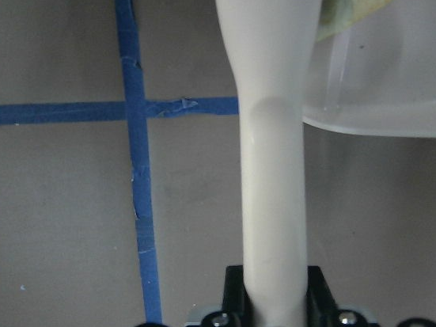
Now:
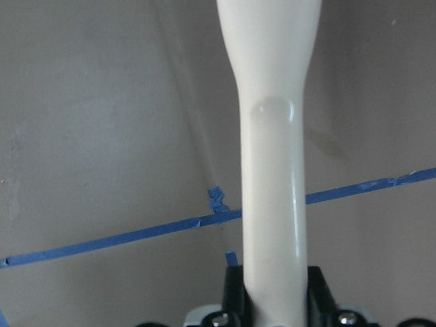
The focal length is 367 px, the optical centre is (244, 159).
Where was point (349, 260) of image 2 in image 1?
out of view
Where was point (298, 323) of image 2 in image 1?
moved
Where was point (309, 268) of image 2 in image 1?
on the gripper
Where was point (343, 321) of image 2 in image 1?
on the gripper
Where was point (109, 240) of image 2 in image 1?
out of view
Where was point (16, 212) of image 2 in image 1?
out of view
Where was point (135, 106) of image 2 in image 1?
out of view
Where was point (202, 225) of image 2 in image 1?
out of view
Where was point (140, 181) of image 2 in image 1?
out of view
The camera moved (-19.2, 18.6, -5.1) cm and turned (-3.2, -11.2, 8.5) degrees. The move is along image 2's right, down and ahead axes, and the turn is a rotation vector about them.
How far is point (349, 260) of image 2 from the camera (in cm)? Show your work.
Match in image 1: out of view, so can't triangulate
Depth ≈ 35.6 cm
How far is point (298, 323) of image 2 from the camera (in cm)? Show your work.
Match in image 1: it moved, so can't triangulate
Depth ≈ 13.7 cm
